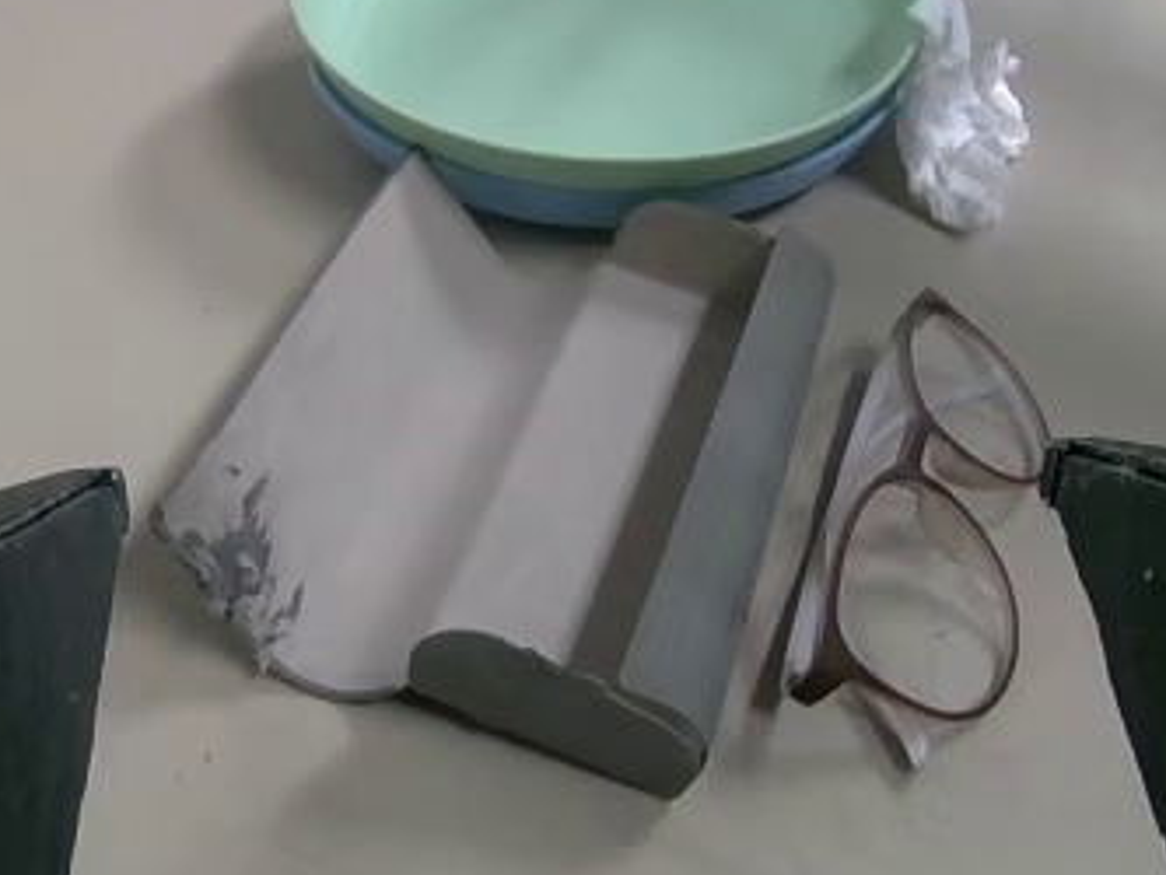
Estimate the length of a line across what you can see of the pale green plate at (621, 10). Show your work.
Real size ≈ 18.8 cm
Edges: (295, 10), (905, 10)
Size in the image = 905 − 295 = 610 px
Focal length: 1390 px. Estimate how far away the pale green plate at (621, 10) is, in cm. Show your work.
Distance from the camera = focal length × real size / size in the image = 1390 × 18.8 / 610 = 42.8 cm
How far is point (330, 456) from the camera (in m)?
0.290
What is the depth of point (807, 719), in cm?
25.5
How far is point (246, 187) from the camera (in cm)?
40.9
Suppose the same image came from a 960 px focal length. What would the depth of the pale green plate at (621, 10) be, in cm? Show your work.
Distance from the camera = focal length × real size / size in the image = 960 × 18.8 / 610 = 29.6 cm
